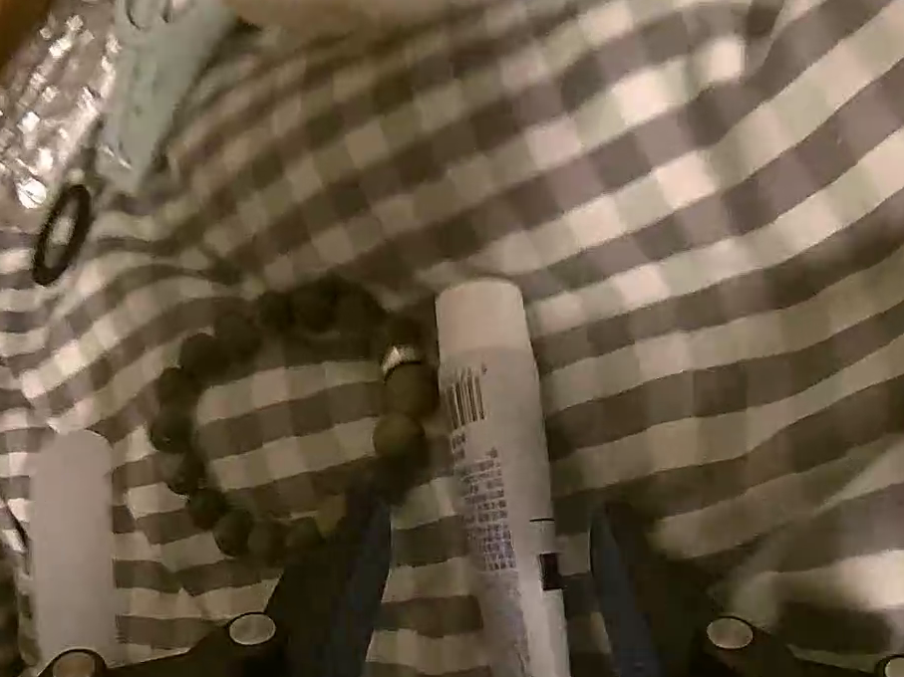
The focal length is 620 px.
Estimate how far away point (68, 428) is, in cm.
17.1
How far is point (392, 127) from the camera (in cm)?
13.2
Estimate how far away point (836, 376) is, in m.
0.10
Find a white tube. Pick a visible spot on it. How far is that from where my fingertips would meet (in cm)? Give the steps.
Where the fingertips would meet: at (493, 525), depth ≈ 12.9 cm
White tube: at (488, 359), depth ≈ 12.0 cm
Forward = object depth - fingertip depth = 12.0 - 12.9 = -0.9 cm
Right of the fingertips ≈ -0.1 cm
Down from the fingertips ≈ -3.6 cm
Distance = √(forward² + right² + down²) = √((-0.9)² + (-0.1)² + (-3.6)²) = 3.7 cm
